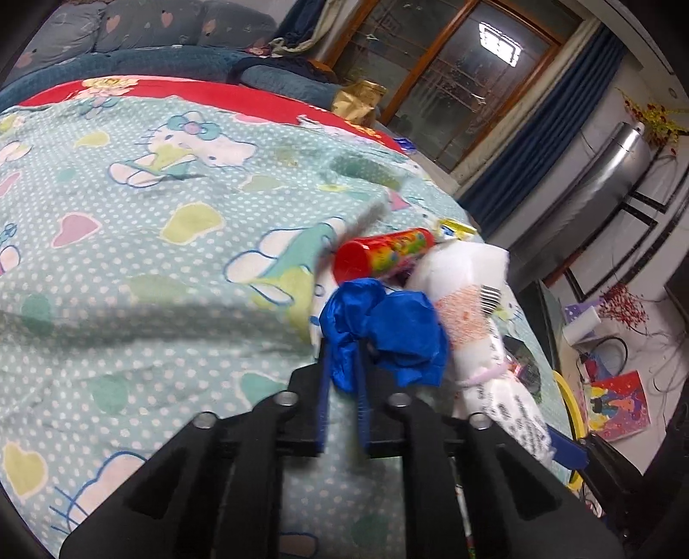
Is the point at column 319, row 437 out past 100 mm from the camera? No.
Is the point at column 469, row 402 out past 200 mm from the camera? No.
Is the point at column 489, row 221 out past 700 mm from the camera? Yes.
